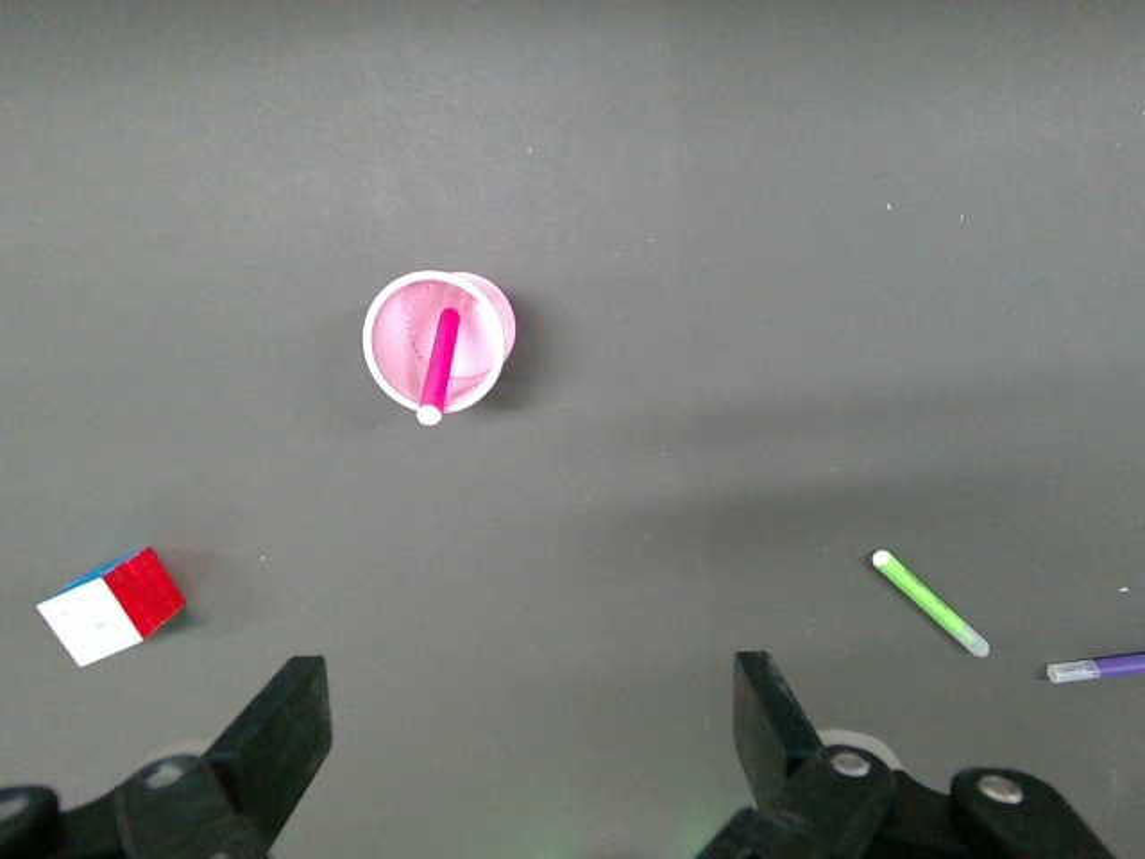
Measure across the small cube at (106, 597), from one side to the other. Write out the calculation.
True span ~ 6.5 cm
Opposite edges: (91, 572), (135, 643)
Span in pixels = sqrt((135 - 91)**2 + (643 - 572)**2) = 84 px
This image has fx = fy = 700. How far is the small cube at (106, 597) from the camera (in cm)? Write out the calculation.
Depth = focal length * true span / span in pixels = 700 * 6.5 / 84 = 54.2 cm
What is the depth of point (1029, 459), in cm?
55.1
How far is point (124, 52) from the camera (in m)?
0.489
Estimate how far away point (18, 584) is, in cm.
59.2
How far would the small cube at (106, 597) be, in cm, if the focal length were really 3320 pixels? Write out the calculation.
Depth = focal length * true span / span in pixels = 3320 * 6.5 / 84 = 256.9 cm
